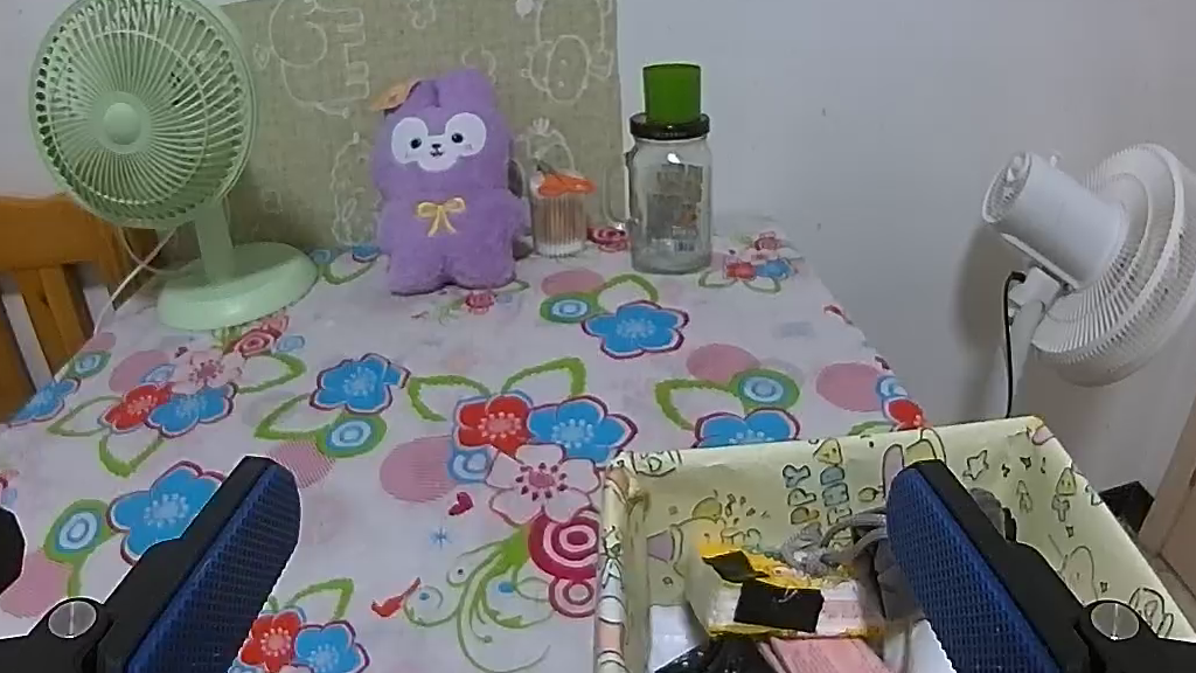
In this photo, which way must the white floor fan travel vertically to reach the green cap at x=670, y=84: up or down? Up.
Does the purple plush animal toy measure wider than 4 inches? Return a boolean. True
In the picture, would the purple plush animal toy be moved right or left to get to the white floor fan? Right.
